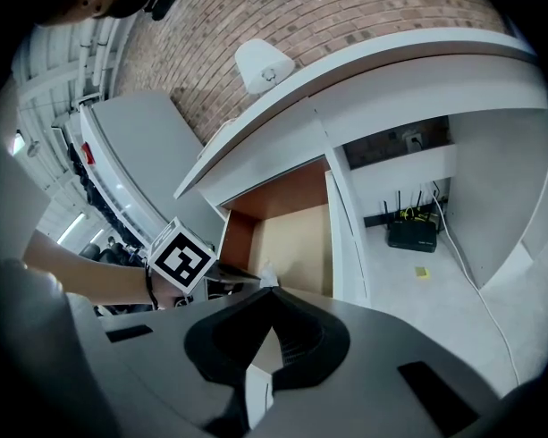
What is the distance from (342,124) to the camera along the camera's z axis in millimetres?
138

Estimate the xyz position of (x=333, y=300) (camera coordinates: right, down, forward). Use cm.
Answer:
(4.1, 5.7, 8.1)

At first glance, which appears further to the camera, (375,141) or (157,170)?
(157,170)

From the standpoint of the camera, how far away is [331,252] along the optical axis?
24.7 centimetres

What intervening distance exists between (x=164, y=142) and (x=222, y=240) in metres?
0.701

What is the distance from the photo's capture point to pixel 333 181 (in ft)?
0.648

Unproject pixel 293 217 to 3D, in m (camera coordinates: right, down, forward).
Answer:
(0.051, -0.003, 0.349)

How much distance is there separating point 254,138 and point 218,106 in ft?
2.490

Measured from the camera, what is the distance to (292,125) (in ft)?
0.520

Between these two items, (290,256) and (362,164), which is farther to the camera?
(362,164)

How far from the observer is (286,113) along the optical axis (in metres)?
0.150

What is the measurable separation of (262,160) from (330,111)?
12.3 cm

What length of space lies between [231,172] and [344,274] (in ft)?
0.837

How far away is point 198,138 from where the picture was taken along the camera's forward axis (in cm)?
81.2

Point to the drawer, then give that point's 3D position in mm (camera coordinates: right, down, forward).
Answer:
[296, 236], at (53, 42, 319)

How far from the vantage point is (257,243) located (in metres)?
0.398

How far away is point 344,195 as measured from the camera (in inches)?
7.87

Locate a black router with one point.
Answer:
[409, 231]

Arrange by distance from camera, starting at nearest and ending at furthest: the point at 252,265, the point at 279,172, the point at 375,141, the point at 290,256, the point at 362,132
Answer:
the point at 362,132
the point at 279,172
the point at 290,256
the point at 252,265
the point at 375,141
